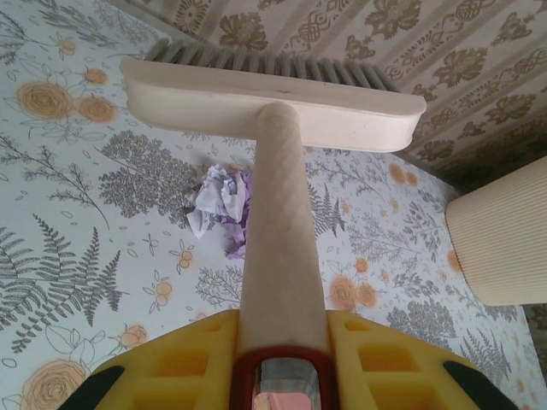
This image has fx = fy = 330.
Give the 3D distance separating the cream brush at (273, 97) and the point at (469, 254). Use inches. 21.4in
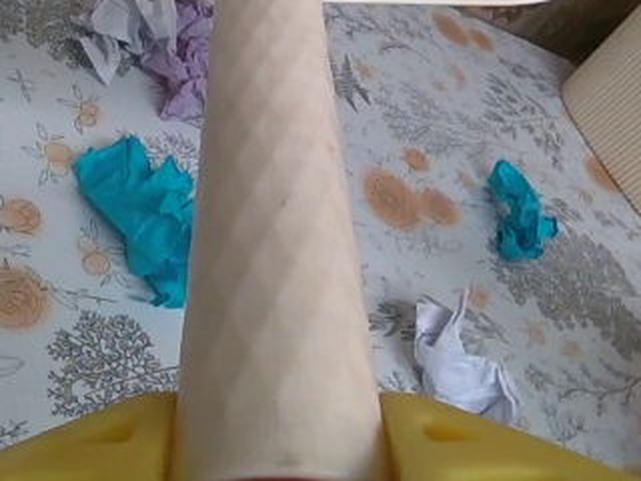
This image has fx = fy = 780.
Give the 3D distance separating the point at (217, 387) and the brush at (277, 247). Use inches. 0.7in
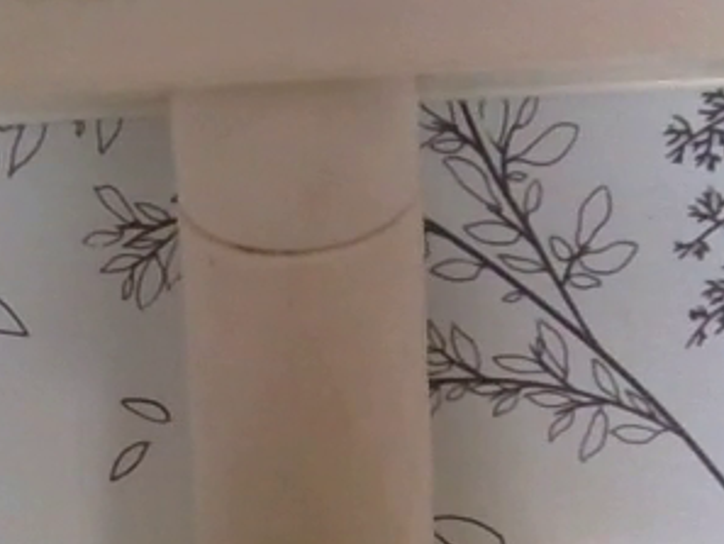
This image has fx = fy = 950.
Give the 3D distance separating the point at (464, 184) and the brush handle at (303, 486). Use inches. 1.3in
